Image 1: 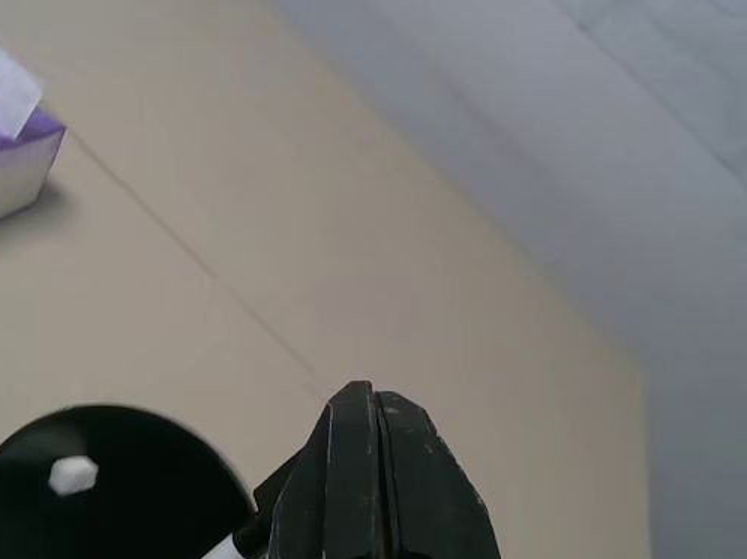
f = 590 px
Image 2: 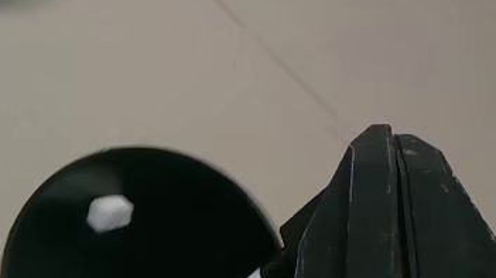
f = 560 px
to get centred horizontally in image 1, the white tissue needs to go right.
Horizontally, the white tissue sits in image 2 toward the left.
